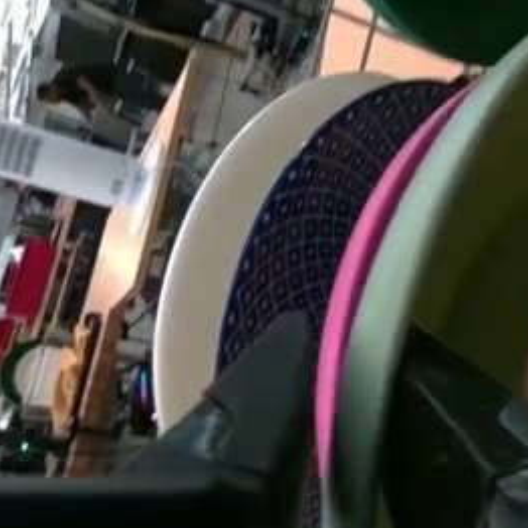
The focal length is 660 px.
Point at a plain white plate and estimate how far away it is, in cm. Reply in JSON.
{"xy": [248, 168], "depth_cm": 24.3}
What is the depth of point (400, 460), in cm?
8.5
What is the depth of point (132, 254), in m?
1.894
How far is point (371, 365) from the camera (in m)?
0.085
